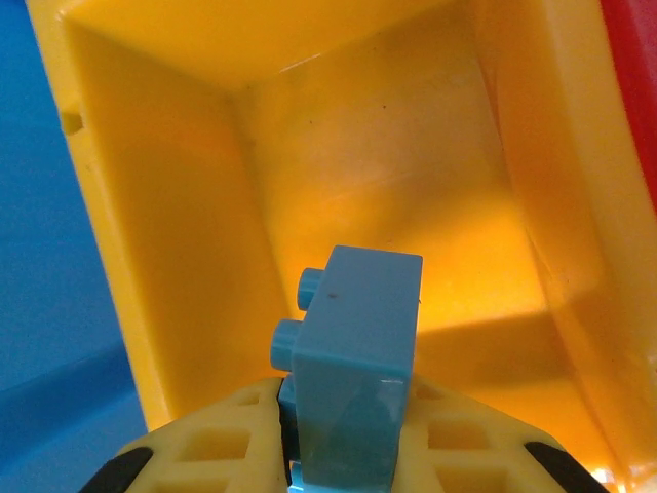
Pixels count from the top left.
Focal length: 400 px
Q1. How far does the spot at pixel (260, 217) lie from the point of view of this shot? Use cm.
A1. 16.5 cm, roughly.

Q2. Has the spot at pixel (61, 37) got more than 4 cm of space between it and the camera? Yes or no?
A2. yes

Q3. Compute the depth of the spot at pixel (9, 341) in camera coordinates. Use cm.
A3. Estimated at 9.8 cm.

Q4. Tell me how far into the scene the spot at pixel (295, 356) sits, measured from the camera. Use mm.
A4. Looks like 62 mm.

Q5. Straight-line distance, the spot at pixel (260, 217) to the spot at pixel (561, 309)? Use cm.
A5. Estimated: 11.7 cm.

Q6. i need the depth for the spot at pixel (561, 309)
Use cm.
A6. Roughly 13.8 cm from the viewpoint.

